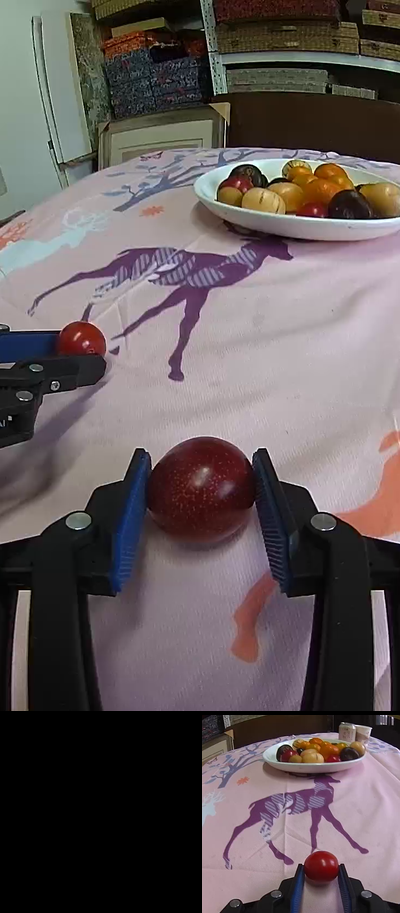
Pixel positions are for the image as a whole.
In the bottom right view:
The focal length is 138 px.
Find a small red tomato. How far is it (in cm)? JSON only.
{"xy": [321, 866], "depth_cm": 10.7}
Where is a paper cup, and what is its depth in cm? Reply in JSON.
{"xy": [363, 732], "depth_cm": 40.1}
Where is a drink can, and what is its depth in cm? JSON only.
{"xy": [347, 731], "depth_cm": 39.2}
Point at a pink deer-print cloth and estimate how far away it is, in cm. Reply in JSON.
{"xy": [367, 812], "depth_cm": 19.4}
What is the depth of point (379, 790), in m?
0.233
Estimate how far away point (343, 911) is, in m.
0.110
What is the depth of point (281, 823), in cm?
17.8
